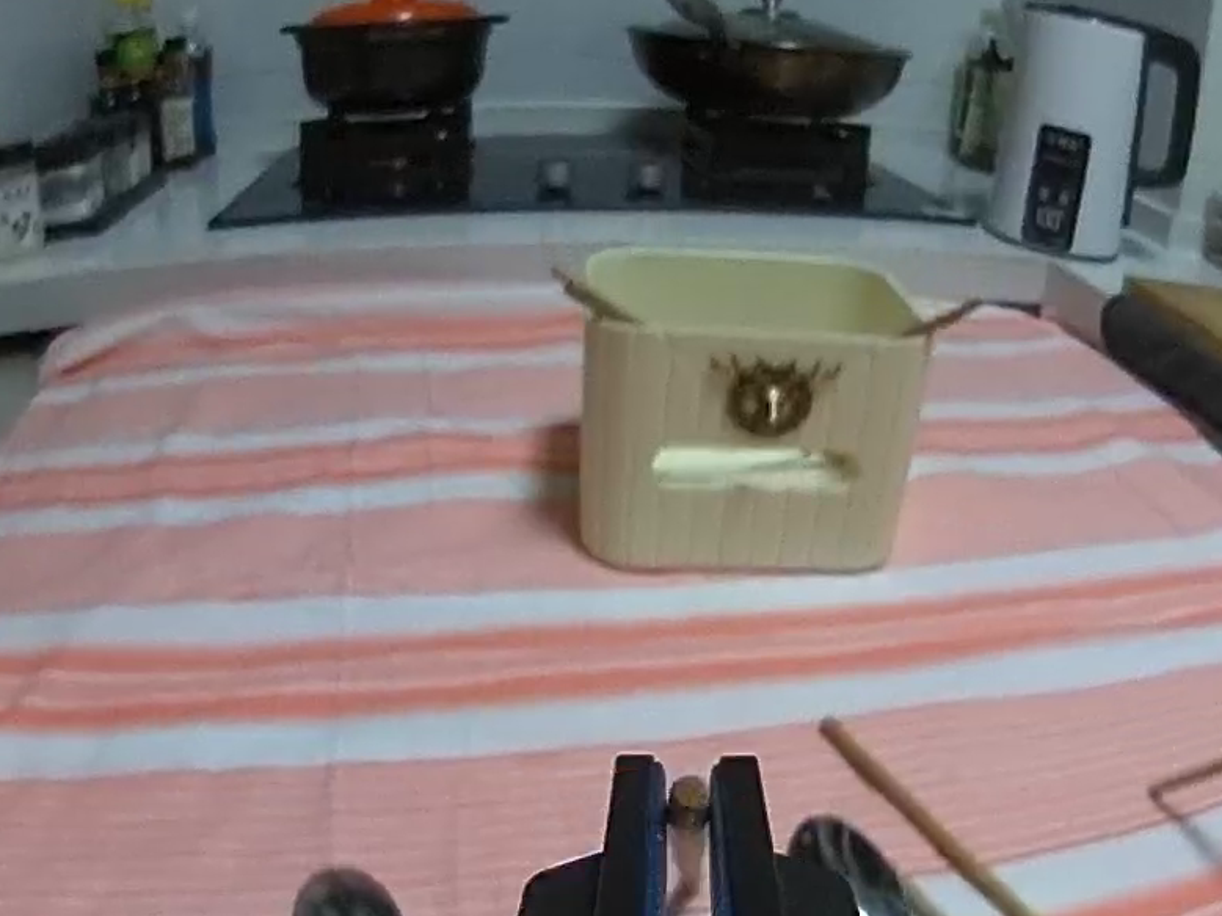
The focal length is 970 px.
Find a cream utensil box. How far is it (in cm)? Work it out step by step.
Position in the image: (750, 418)
Endpoints: (583, 408), (918, 411)
Size in pixels = √((918 - 583)² + (411 - 408)²) = 335 px
Physical size ≈ 15.5 cm
Depth = focal length · physical size / size in pixels = 970 · 15.5 / 335 = 44.9 cm
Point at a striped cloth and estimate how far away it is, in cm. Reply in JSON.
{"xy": [262, 609], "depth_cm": 41.7}
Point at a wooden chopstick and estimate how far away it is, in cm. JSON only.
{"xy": [872, 772], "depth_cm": 35.6}
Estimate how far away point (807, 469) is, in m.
0.449
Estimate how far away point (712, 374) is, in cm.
41.7
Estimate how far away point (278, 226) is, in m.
0.793
